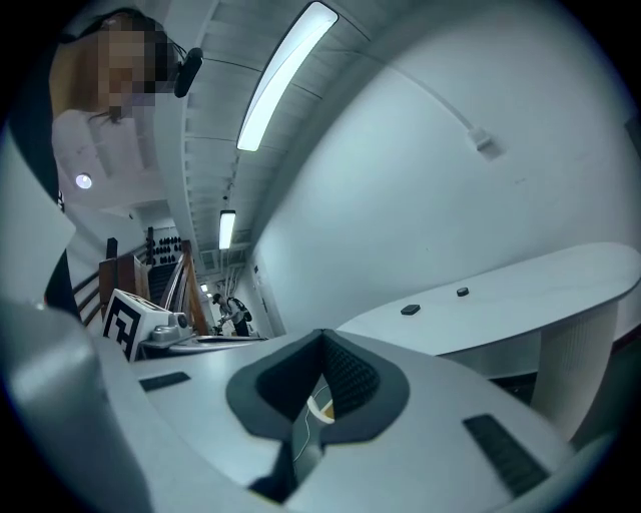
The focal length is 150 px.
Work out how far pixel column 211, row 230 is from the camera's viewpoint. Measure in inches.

about 102 in

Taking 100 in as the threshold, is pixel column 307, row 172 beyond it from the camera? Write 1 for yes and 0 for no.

0

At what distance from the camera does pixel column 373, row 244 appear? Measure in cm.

about 102 cm

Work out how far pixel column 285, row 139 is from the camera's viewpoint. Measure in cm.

about 151 cm

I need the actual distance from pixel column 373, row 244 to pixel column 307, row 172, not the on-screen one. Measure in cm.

about 99 cm

